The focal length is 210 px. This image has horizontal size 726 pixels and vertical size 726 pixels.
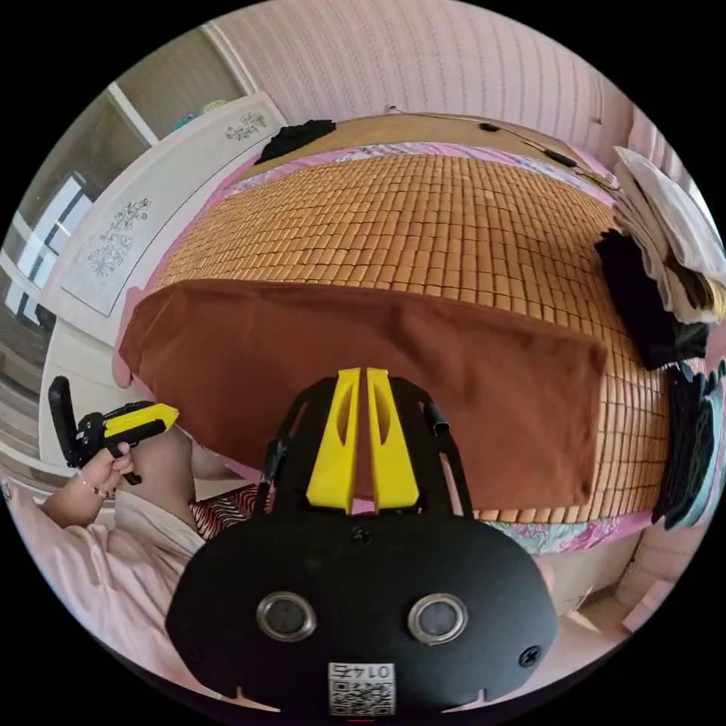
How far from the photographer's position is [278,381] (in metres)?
0.266

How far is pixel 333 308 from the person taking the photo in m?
0.272

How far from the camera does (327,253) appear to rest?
1.089 feet

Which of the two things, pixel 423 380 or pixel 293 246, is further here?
pixel 293 246

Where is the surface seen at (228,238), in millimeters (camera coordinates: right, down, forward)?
(-403, -386, 475)

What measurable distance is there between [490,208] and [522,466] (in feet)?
1.394

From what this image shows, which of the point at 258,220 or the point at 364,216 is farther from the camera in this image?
the point at 258,220

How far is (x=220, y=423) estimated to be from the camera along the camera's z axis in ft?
0.884

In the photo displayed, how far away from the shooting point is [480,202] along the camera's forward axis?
0.296 metres

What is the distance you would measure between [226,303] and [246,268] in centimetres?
12.0

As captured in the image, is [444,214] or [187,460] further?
[187,460]

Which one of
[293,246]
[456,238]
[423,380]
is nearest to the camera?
[423,380]

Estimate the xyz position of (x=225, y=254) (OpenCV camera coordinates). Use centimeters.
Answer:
(-37.0, -30.7, 44.2)

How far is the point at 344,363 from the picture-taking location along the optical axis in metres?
0.251

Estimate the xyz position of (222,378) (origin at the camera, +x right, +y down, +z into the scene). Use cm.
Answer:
(-22.4, 1.2, 29.0)

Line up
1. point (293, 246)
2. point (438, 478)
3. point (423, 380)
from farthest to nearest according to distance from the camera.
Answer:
point (293, 246)
point (423, 380)
point (438, 478)

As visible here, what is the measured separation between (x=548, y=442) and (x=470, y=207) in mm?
400

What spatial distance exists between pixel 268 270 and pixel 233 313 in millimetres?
111

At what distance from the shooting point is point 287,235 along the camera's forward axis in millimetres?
383

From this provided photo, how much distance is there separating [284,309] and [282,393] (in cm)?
12.6

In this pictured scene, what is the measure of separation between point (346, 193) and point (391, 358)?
43.0cm

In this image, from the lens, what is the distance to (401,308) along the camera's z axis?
0.243 m

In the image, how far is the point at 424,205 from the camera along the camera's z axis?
0.322 metres
